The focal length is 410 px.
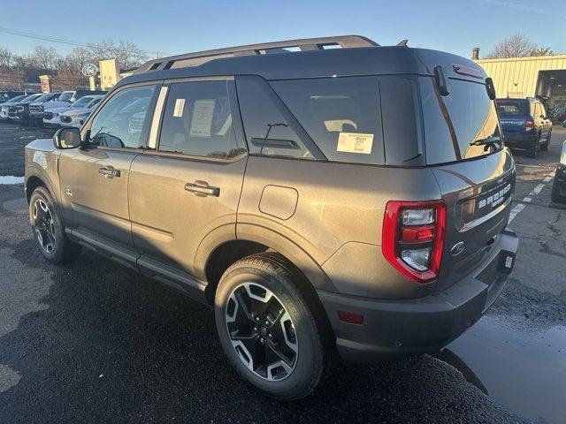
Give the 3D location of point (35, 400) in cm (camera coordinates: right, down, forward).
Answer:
(-145, 110, 242)

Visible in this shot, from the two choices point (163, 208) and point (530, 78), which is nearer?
point (163, 208)

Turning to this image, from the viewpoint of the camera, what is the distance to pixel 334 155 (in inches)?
83.3

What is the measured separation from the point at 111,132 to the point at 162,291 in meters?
1.49

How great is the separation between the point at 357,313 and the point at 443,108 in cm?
115

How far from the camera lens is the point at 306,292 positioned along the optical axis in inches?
89.0

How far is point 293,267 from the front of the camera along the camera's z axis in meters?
2.31

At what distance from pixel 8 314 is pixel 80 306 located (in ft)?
1.80

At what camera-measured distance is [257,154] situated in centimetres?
242

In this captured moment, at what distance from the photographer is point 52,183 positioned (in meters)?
4.04

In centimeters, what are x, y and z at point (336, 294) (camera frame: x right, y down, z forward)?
(27, 42, 208)

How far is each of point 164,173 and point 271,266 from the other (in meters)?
1.09

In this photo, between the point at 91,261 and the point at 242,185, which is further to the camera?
the point at 91,261

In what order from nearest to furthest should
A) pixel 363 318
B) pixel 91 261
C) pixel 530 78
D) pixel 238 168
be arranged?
pixel 363 318
pixel 238 168
pixel 91 261
pixel 530 78

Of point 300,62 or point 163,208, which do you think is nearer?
point 300,62

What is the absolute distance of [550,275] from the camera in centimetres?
429

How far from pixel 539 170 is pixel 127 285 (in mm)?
11262

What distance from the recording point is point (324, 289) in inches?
83.3

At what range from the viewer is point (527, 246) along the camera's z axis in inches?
204

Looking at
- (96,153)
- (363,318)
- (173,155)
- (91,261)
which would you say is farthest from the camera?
(91,261)

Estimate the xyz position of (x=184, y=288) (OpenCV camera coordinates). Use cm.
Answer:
(-70, 54, 293)

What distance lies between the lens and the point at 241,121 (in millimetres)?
2521

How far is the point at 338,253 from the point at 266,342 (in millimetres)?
845
